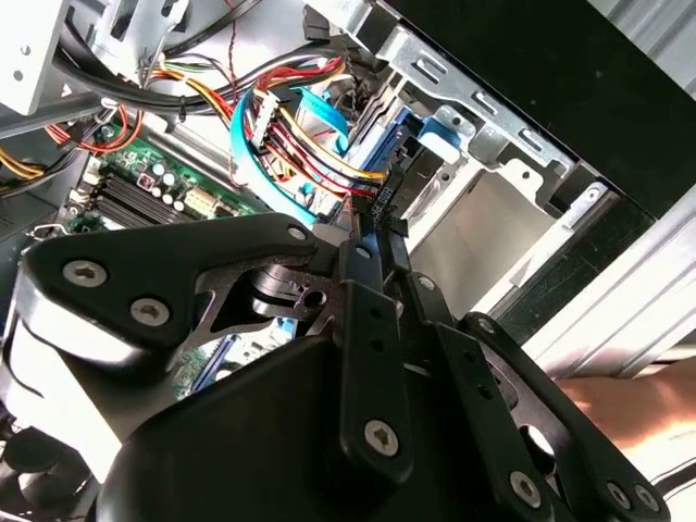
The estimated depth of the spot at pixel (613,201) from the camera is 0.16 m.
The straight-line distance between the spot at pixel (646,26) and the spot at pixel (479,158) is 0.21 m.
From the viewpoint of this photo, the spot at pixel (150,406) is 0.07 m away.
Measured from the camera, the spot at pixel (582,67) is 0.14 m away.
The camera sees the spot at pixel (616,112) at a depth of 0.14 m.
